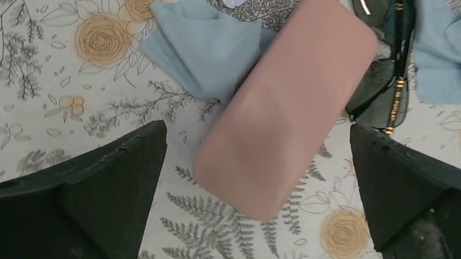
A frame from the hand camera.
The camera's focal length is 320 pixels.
Say whether the light blue cloth at 207,49 is left of the gripper.
[a] Yes
[b] No
=> [a]
What advance is still needed to bring the fingertips level with the light blue cloth at 207,49?
[a] 0.05 meters
[b] 0.03 meters
[c] 0.16 meters
[d] 0.09 meters
=> [d]
How far would the fingers have to move in a straight line to touch the pink case at 258,150?
[a] 0.07 meters
[b] 0.13 meters
=> [a]
